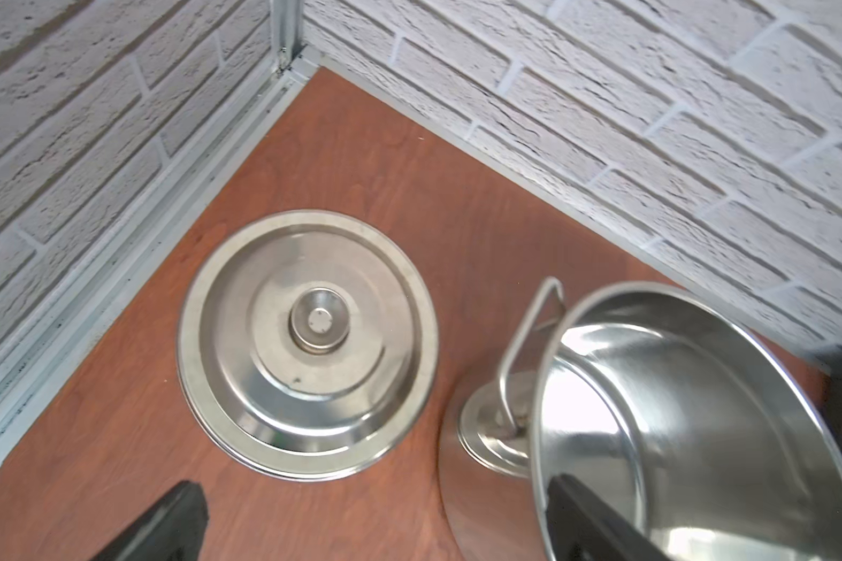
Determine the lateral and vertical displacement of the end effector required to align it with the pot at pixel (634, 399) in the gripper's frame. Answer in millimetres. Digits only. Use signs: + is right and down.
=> [261, 177]
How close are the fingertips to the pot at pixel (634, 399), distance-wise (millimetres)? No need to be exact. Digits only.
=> 382
